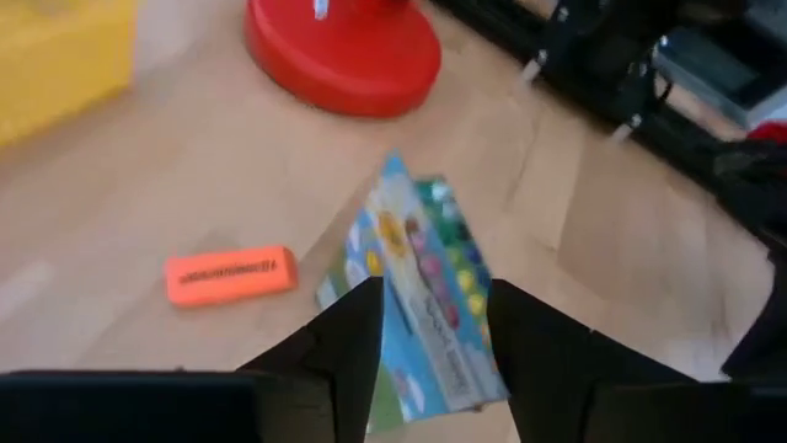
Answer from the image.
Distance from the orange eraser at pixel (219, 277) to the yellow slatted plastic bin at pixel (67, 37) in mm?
123
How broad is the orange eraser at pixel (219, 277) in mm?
24
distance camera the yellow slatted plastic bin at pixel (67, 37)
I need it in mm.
171
